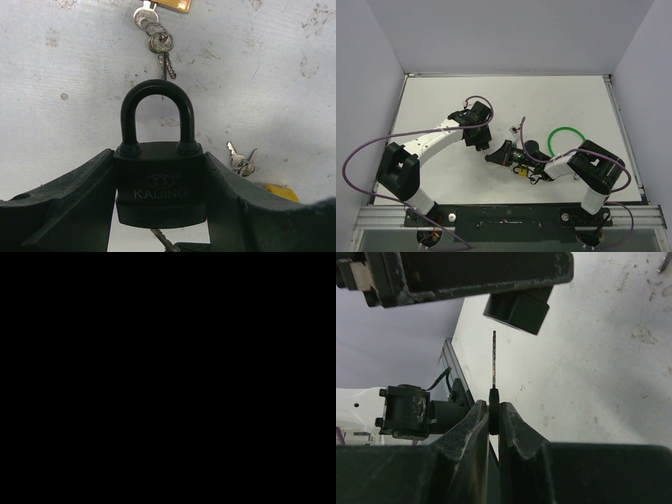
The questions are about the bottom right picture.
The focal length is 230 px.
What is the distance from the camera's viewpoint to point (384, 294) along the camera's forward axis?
0.242 feet

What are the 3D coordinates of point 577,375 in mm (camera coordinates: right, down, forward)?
(69, -3, 215)

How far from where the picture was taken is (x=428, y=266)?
3.30 inches

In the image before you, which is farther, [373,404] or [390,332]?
[390,332]

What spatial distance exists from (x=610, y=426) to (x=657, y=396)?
42 mm

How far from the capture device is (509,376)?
325mm

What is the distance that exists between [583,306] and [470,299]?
362 mm

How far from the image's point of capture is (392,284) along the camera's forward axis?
0.074 meters

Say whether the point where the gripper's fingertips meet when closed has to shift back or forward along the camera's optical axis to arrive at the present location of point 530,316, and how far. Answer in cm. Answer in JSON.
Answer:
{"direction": "back", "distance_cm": 3.3}

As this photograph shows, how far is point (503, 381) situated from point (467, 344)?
0.199m

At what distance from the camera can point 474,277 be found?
91 millimetres

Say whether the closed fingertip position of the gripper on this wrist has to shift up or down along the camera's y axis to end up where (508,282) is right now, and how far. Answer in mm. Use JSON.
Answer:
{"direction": "up", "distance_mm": 59}

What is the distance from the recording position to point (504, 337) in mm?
356

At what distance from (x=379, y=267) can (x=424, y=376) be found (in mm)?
666

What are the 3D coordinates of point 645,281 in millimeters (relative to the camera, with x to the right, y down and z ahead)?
(105, -72, 170)

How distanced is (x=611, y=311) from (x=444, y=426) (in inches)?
12.58

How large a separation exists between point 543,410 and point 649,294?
14.4cm

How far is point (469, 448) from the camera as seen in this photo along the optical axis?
0.239ft

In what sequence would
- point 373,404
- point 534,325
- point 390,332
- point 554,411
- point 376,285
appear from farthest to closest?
point 390,332, point 373,404, point 554,411, point 534,325, point 376,285

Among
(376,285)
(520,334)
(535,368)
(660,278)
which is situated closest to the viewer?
(376,285)

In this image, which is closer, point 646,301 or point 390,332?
point 646,301

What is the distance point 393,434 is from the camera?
0.353 m

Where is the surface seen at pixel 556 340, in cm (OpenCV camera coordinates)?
(5.7, -4.1, 24.8)

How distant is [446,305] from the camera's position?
0.605 metres

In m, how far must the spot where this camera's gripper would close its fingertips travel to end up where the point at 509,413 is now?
0.034

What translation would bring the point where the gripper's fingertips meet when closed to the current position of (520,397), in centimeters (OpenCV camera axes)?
(2.8, 0.7, 14.5)
